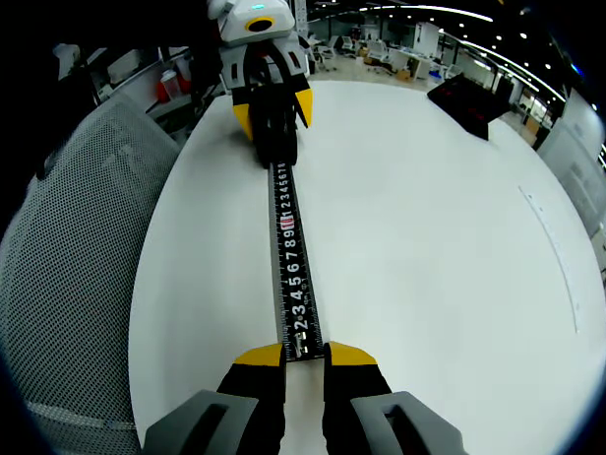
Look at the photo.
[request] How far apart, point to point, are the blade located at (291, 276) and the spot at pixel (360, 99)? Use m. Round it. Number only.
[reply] 0.36
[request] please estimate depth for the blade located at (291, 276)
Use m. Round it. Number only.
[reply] 0.14
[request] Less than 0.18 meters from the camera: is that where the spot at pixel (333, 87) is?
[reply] no
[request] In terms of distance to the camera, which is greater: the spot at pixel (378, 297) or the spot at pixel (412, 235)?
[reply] spot at pixel (412, 235)
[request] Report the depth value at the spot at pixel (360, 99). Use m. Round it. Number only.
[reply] 0.34
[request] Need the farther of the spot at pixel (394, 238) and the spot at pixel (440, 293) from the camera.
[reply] spot at pixel (394, 238)
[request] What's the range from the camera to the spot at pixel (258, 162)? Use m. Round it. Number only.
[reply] 0.23
